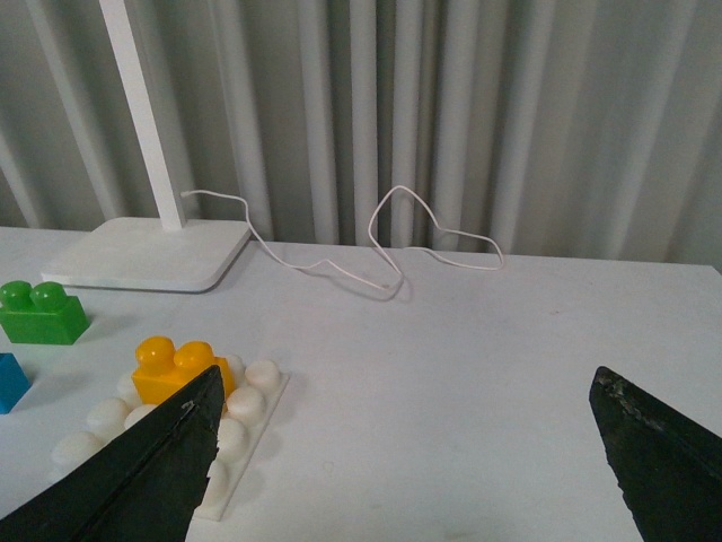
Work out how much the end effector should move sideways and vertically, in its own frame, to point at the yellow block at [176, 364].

Left 13.5cm and down 13.6cm.

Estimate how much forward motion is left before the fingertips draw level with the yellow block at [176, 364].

About 15.9cm.

